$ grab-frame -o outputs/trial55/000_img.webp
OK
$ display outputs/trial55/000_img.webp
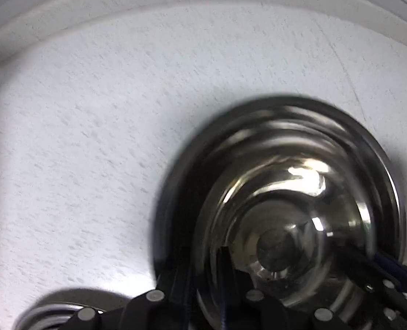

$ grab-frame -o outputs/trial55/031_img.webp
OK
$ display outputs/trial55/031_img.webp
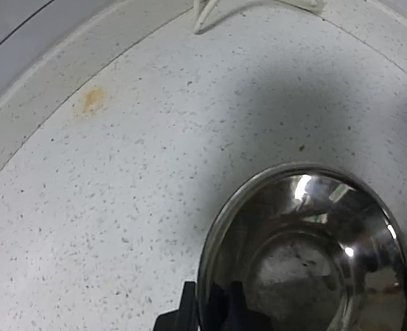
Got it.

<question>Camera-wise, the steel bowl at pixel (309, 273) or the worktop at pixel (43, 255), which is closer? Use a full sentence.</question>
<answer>Depth-wise, of the steel bowl at pixel (309, 273) and the worktop at pixel (43, 255), the nearer is the steel bowl.</answer>
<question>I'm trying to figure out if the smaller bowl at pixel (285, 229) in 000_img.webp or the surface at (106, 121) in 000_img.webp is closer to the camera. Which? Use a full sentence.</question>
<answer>Comparing the smaller bowl at pixel (285, 229) in 000_img.webp and the surface at (106, 121) in 000_img.webp, the smaller distance from the camera belongs to the smaller bowl at pixel (285, 229) in 000_img.webp.</answer>
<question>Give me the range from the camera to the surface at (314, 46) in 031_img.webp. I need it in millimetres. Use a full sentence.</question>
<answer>The surface at (314, 46) in 031_img.webp has a depth from the camera of 230 millimetres.</answer>
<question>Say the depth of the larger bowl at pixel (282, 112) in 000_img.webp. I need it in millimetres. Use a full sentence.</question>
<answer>The estimated depth of the larger bowl at pixel (282, 112) in 000_img.webp from the camera is 120 millimetres.</answer>
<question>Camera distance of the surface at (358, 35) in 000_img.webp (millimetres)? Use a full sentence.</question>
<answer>From the lens, the surface at (358, 35) in 000_img.webp is about 223 millimetres away.</answer>
